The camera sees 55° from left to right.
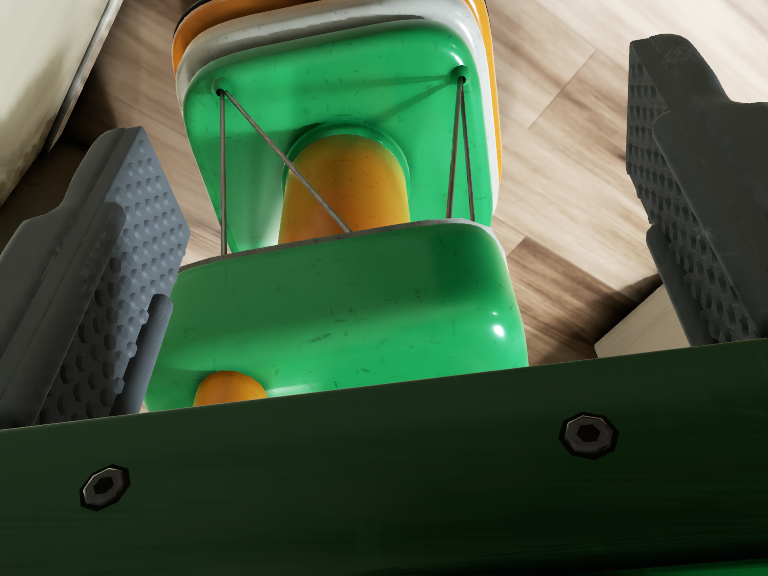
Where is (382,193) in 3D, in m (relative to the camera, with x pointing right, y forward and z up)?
(-0.002, 0.893, 0.115)

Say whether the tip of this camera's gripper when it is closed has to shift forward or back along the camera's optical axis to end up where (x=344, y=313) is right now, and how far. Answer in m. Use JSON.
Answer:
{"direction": "forward", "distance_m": 0.364}

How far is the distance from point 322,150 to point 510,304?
511 mm

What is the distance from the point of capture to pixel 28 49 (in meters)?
0.70

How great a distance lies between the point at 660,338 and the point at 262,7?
99.4 cm

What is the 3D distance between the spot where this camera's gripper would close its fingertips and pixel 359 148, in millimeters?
826

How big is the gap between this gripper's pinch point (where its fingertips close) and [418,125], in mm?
891

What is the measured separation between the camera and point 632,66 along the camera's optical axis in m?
0.13

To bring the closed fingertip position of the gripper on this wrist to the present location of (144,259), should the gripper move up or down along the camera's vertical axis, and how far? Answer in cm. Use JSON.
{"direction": "down", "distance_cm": 2.4}

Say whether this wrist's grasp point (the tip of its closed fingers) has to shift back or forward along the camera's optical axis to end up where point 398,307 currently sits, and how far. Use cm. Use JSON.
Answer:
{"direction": "forward", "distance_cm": 36.0}

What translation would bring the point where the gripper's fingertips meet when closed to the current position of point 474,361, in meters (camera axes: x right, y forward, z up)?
(0.063, 0.366, -0.081)

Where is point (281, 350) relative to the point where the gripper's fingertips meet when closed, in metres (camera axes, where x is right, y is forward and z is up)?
(-0.073, 0.362, -0.073)

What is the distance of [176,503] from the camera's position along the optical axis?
6.4 centimetres

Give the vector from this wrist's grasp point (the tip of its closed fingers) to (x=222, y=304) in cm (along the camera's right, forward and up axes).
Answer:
(-12.1, 39.6, -4.2)

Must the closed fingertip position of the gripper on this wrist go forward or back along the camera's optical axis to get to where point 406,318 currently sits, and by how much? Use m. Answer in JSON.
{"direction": "forward", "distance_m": 0.356}

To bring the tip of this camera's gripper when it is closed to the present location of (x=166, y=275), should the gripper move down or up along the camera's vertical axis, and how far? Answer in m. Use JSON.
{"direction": "down", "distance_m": 0.027}

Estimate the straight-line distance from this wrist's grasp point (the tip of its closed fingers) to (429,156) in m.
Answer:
0.91

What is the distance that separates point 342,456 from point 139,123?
1366mm

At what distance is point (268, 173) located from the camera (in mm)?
1056

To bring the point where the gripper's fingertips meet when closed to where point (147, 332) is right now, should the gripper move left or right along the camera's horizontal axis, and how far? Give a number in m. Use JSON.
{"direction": "left", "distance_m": 0.044}
